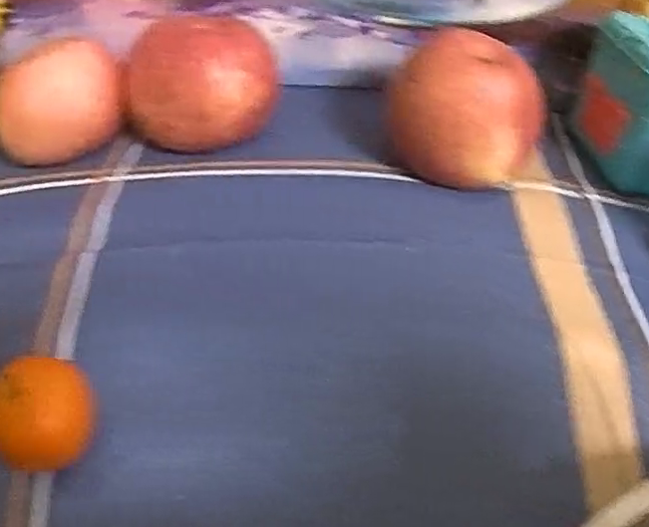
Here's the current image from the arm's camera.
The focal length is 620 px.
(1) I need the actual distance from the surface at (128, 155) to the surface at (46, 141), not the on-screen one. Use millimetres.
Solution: ~44 mm.
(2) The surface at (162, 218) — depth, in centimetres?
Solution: ~26.8 cm.
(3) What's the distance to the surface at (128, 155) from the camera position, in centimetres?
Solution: ~30.3 cm.
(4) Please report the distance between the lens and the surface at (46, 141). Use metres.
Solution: ~0.283 m.
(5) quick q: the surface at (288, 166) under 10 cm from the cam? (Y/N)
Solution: N.
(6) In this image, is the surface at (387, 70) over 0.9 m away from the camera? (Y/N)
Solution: N.
